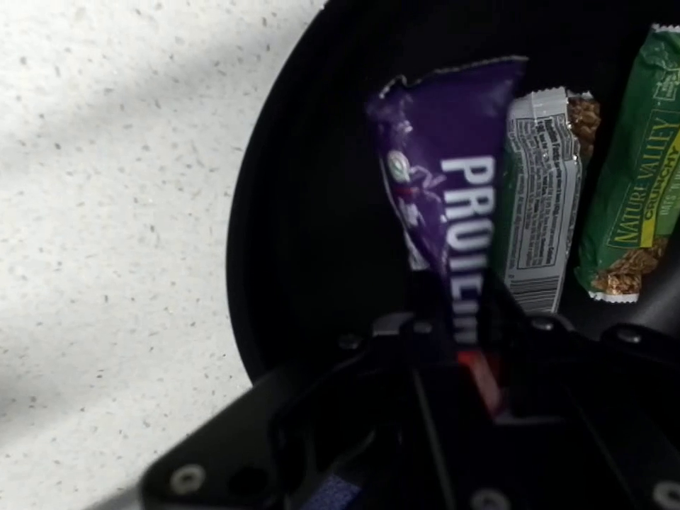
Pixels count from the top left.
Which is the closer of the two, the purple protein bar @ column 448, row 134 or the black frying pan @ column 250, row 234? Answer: I'd say the purple protein bar.
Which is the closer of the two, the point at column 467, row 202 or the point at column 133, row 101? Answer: I'd say the point at column 467, row 202.
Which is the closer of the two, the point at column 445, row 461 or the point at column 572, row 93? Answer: I'd say the point at column 445, row 461.
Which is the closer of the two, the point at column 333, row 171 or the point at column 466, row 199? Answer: I'd say the point at column 466, row 199.
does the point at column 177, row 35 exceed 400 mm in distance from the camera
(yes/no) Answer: no
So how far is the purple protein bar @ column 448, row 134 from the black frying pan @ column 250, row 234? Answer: Approximately 75 mm.
